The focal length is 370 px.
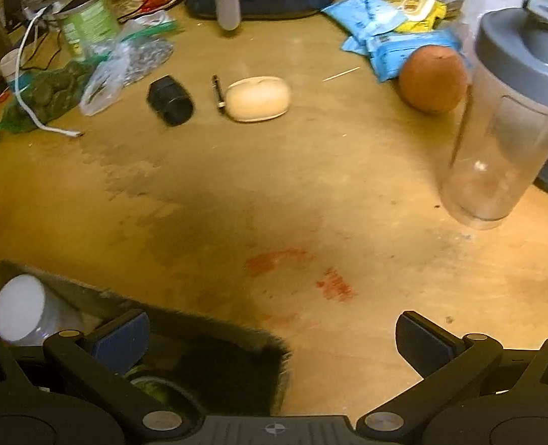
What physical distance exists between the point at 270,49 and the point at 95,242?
1.132 ft

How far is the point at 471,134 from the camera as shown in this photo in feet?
0.823

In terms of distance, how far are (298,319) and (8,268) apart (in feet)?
0.757

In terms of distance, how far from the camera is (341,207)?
13.05 inches

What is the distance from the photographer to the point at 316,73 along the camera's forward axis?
449 millimetres

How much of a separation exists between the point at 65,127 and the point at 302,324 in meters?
0.396

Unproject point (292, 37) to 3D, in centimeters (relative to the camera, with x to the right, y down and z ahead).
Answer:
(2.7, -26.9, 50.6)

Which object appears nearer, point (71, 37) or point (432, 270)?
point (432, 270)

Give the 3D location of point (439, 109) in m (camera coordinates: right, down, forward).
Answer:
(0.179, -0.123, 0.372)

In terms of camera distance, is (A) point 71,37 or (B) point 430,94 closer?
(B) point 430,94

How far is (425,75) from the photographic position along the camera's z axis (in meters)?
0.356

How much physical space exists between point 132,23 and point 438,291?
57.9cm

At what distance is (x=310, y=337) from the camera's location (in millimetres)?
270

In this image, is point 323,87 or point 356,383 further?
point 323,87

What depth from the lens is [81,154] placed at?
0.406 m

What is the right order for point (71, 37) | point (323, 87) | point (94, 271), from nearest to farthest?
point (94, 271) → point (323, 87) → point (71, 37)

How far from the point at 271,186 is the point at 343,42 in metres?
0.278

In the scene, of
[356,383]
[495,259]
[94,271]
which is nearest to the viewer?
[356,383]

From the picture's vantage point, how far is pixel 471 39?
386 millimetres

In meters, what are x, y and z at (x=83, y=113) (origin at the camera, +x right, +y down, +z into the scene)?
(-0.250, -0.143, 0.439)

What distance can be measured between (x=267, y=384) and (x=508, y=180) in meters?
0.227

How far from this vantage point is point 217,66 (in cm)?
47.7

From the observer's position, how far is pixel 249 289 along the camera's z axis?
296mm
